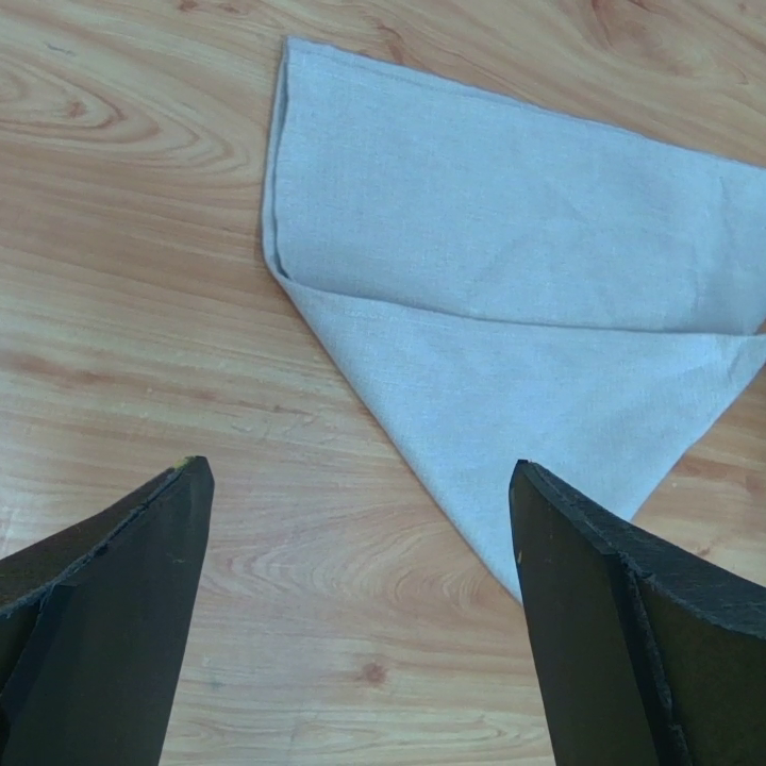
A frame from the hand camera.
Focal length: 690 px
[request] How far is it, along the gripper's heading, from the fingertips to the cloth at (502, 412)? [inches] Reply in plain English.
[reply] Along where the gripper points, the separation between its tips and the cloth at (502, 412) is 7 in.
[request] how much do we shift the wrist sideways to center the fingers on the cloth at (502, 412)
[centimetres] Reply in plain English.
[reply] The side offset from the fingertips to the cloth at (502, 412) works out to 8 cm to the right.
